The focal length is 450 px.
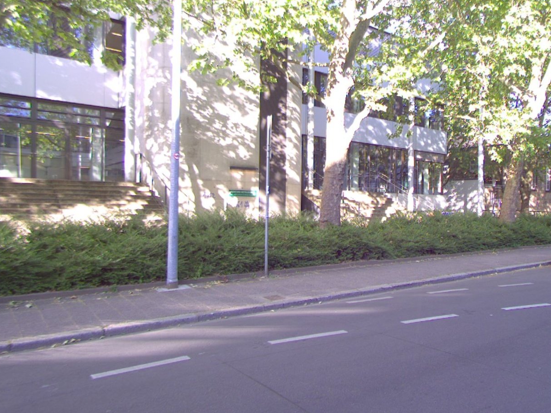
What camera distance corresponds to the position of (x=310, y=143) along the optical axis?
70.2 ft

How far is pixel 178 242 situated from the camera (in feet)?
29.5

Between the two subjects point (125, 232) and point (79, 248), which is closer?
point (79, 248)

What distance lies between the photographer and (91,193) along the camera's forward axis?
49.8 feet

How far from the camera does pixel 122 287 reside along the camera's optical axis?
314 inches

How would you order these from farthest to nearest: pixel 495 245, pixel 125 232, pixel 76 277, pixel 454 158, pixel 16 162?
pixel 454 158 > pixel 16 162 > pixel 495 245 > pixel 125 232 > pixel 76 277

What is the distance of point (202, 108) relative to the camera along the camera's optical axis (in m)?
17.4

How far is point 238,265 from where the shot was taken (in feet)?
30.3

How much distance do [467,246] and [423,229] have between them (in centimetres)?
150

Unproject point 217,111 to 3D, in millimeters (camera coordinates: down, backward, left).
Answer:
(-3526, -17719, 2205)

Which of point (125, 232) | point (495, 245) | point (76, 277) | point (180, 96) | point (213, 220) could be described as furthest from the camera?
point (495, 245)

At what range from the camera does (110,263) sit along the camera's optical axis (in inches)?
319

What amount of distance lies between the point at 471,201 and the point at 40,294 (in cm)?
4071

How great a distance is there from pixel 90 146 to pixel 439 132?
23.9 m

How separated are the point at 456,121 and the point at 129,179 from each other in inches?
1231

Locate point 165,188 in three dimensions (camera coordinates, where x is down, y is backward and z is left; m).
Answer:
(-0.63, -16.93, 3.93)

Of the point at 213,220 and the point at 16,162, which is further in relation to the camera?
the point at 16,162

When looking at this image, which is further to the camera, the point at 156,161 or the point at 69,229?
the point at 156,161

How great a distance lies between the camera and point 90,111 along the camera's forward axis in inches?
831

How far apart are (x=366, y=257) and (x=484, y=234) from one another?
18.4 feet

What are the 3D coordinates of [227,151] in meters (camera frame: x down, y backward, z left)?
(-2.09, -17.98, 1.83)

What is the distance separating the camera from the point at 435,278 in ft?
31.2

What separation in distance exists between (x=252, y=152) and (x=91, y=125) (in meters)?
7.14
